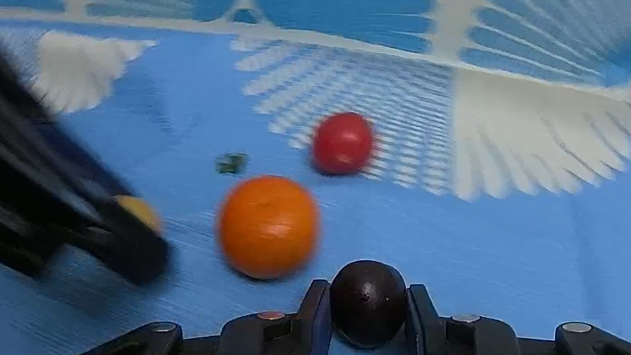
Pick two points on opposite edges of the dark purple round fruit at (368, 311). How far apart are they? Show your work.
True span ≈ 2.5 cm
Edge pixels: (368, 260), (368, 349)
Apparent span = 349 − 260 = 89 px
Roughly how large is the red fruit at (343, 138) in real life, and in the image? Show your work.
True span ≈ 3.0 cm
Edge pixels: (343, 112), (343, 175)
Apparent span = 175 − 112 = 63 px
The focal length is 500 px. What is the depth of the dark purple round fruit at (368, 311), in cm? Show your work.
Distance = focal length × true span / apparent span = 500 × 2.5 / 89 = 14.0 cm
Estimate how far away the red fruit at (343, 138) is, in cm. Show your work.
Distance = focal length × true span / apparent span = 500 × 3.0 / 63 = 23.8 cm
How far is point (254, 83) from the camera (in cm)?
28.1
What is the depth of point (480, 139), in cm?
25.4
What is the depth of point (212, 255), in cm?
18.5
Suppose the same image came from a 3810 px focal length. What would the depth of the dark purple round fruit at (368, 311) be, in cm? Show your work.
Distance = focal length × true span / apparent span = 3810 × 2.5 / 89 = 107.0 cm
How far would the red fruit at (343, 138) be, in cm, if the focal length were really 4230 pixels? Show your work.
Distance = focal length × true span / apparent span = 4230 × 3.0 / 63 = 201.4 cm
